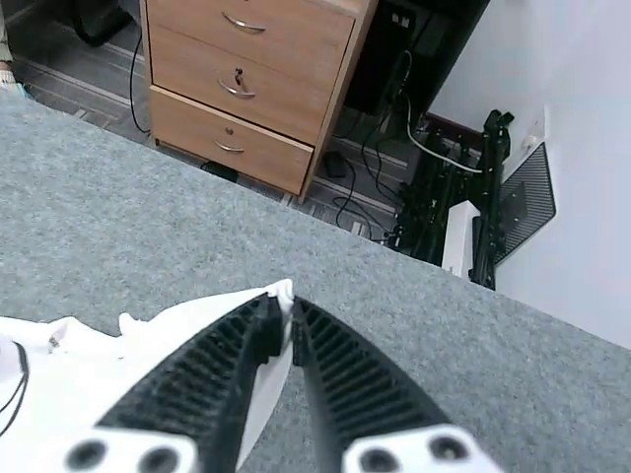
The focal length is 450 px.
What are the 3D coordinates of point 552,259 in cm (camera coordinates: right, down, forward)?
(46.6, 5.5, 86.5)

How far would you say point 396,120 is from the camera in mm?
1467

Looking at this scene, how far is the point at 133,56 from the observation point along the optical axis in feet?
4.708

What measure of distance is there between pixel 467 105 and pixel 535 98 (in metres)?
0.207

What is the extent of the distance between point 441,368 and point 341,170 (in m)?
0.986

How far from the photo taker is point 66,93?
130.4 centimetres

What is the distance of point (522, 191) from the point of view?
1070mm

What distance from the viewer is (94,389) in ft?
1.070

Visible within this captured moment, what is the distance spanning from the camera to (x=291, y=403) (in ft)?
1.141

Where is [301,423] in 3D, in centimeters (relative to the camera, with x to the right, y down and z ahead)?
(-0.7, 14.6, 34.1)

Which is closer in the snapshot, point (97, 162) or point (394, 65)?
point (97, 162)

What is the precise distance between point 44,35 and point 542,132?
1.490 m

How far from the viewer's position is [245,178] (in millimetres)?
1247

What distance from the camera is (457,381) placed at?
0.381 m

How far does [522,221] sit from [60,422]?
0.971 meters

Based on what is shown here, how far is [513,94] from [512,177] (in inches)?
12.15

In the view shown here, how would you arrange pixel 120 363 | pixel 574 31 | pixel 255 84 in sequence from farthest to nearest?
pixel 574 31
pixel 255 84
pixel 120 363

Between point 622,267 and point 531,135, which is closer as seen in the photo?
point 622,267

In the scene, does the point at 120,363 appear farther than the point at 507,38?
No

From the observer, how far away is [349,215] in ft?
4.078

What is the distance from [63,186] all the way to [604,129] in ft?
3.018

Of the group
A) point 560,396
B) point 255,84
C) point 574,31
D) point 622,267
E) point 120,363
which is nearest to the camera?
point 120,363

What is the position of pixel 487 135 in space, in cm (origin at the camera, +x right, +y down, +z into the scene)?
(51.9, -27.9, 131.5)
